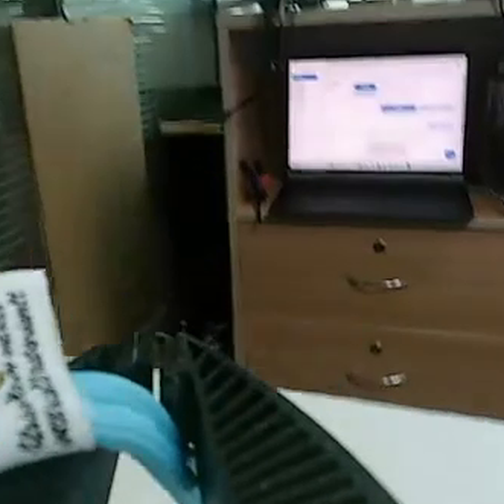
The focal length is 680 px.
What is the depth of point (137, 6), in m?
1.660
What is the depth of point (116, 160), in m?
1.527
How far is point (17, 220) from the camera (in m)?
1.222
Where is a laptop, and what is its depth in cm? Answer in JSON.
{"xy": [373, 124], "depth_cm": 137.8}
